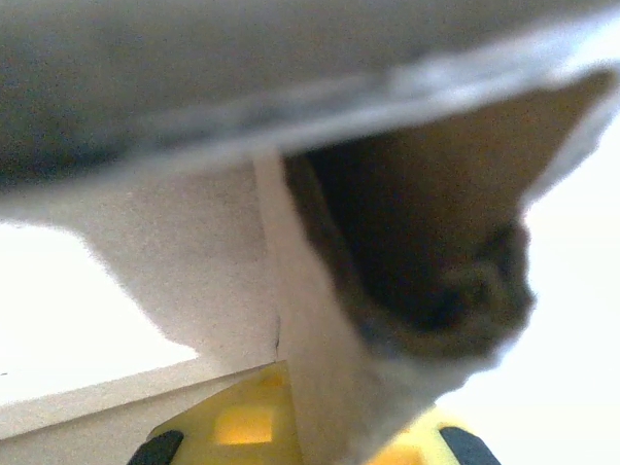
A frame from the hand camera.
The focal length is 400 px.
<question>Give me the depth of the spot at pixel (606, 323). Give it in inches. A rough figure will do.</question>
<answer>Roughly 12 inches from the viewpoint.</answer>
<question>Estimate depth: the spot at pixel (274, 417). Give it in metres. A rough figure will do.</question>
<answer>Somewhere near 0.07 metres.</answer>
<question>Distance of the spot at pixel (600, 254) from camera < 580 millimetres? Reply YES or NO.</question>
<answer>YES</answer>
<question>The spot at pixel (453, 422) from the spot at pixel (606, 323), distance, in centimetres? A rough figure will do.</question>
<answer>Roughly 31 centimetres in a straight line.</answer>
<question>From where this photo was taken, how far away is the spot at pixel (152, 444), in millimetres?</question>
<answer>I'd say 60 millimetres.</answer>
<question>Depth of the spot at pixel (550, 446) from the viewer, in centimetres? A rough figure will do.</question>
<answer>Its depth is about 31 centimetres.</answer>
